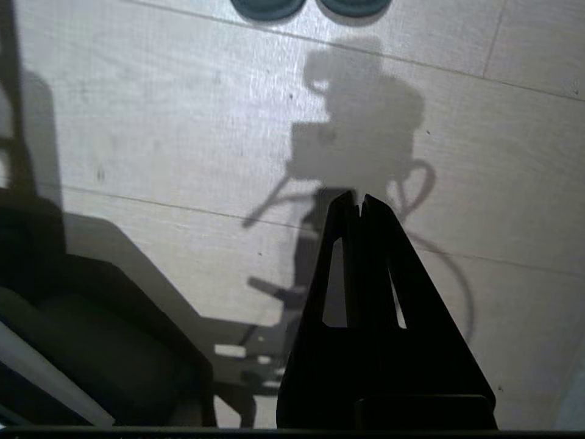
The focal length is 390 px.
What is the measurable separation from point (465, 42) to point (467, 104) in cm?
6.0

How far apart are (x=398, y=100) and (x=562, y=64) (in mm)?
172

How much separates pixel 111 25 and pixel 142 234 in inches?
8.51

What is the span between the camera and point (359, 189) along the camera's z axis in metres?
0.438

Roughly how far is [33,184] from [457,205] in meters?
0.472

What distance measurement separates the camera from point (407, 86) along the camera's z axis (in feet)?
1.303

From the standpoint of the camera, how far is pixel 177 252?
0.473 meters

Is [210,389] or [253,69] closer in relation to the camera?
[253,69]

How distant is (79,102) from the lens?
1.386ft

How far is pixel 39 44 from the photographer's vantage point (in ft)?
1.332

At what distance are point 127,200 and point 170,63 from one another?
156 mm

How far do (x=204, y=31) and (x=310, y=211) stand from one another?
212 mm

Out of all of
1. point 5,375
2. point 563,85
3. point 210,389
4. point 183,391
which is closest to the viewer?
point 5,375

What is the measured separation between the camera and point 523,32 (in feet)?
1.222

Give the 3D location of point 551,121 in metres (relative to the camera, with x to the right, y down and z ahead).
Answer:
(0.280, -0.107, 0.399)

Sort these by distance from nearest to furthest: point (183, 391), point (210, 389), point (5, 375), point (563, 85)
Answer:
1. point (5, 375)
2. point (563, 85)
3. point (183, 391)
4. point (210, 389)

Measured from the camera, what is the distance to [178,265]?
0.479 metres

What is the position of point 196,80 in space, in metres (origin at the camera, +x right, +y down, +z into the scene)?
(-0.096, -0.140, 0.408)

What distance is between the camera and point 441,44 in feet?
1.252

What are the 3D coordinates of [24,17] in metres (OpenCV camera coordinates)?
(-0.254, -0.193, 0.399)

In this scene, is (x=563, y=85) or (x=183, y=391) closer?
(x=563, y=85)

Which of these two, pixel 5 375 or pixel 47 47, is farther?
pixel 47 47

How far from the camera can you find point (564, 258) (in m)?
0.450
